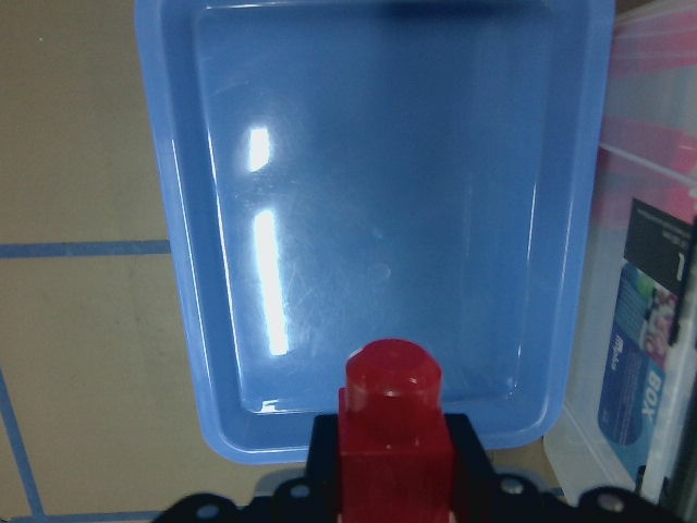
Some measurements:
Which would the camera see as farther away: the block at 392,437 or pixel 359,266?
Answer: pixel 359,266
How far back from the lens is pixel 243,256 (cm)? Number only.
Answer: 34.7
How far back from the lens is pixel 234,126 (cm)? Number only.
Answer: 31.7
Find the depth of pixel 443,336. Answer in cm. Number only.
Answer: 38.0
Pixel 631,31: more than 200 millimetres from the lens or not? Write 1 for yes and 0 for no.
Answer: 1
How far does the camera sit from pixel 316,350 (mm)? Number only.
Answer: 377
